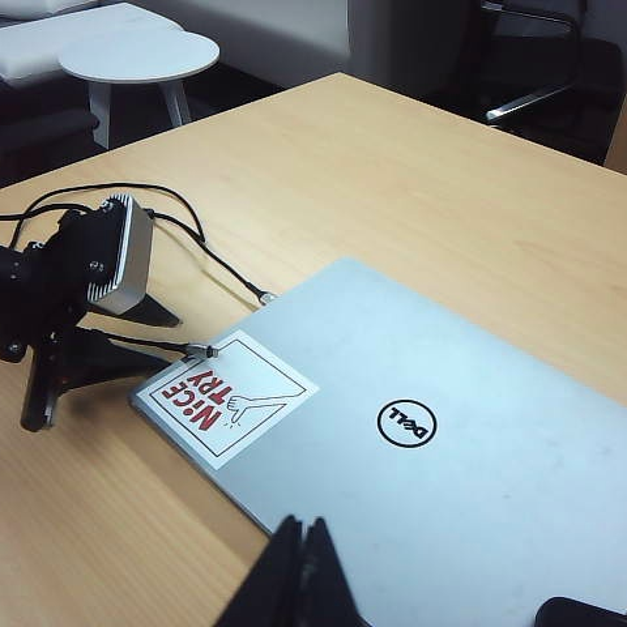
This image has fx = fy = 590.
If the image were mistakenly rotated 180 degrees, which side of centre would the sticker at column 217, row 404 land on, left or right?
Right
Which direction, left or right, is a sideways-moving arm going if it passes over the laptop at column 481, row 486 before the sticker at column 217, row 404?
Left
Where would the laptop at column 481, row 486 land, bottom or top, once the image is given a quarter-turn clockwise?
Bottom
